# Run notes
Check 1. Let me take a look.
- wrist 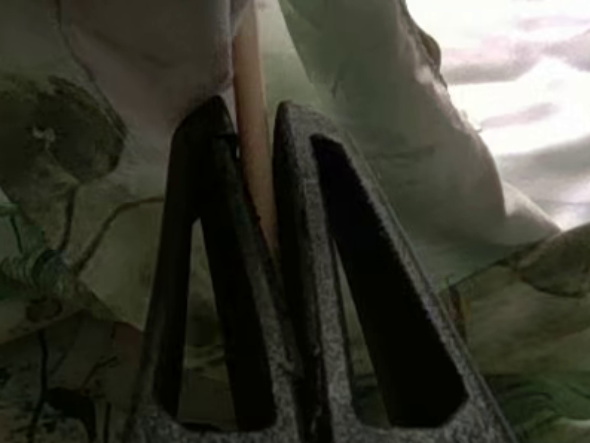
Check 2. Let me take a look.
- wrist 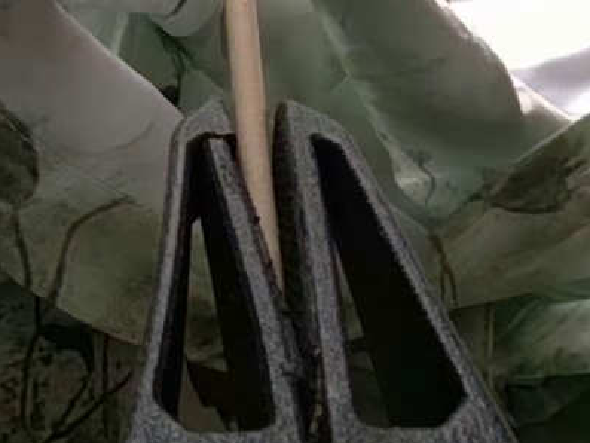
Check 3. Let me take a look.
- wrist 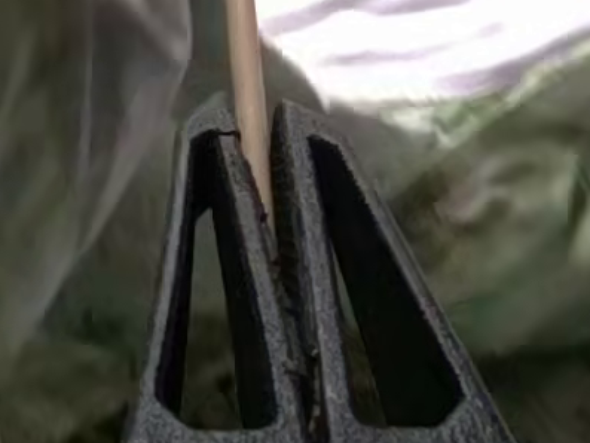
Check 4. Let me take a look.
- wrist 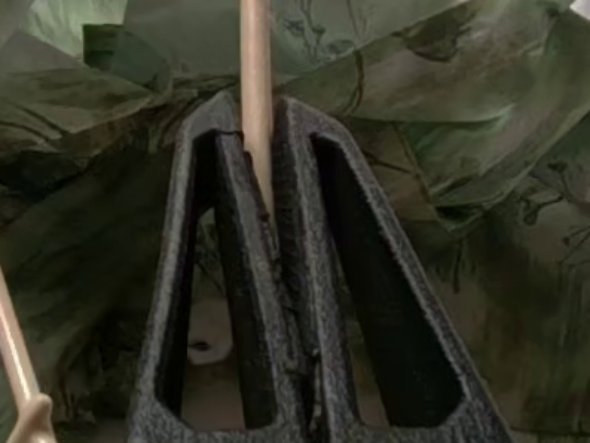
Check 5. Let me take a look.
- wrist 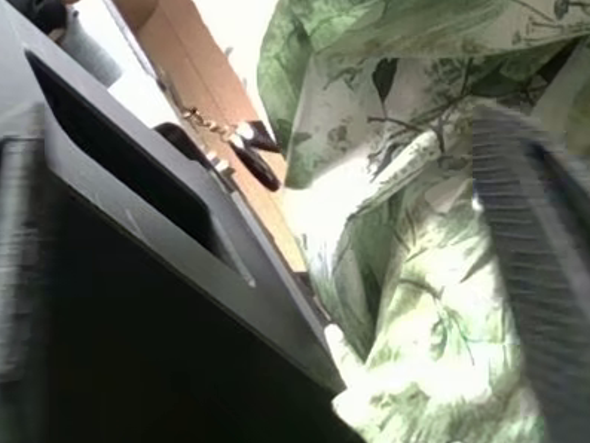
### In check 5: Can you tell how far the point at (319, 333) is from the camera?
approximately 45.9 centimetres

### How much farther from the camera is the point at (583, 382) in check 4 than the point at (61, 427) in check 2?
10.5 centimetres

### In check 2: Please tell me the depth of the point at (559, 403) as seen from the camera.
approximately 26.8 centimetres

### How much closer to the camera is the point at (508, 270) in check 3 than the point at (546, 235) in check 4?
10.8 centimetres

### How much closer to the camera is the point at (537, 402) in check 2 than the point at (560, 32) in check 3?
13.6 centimetres

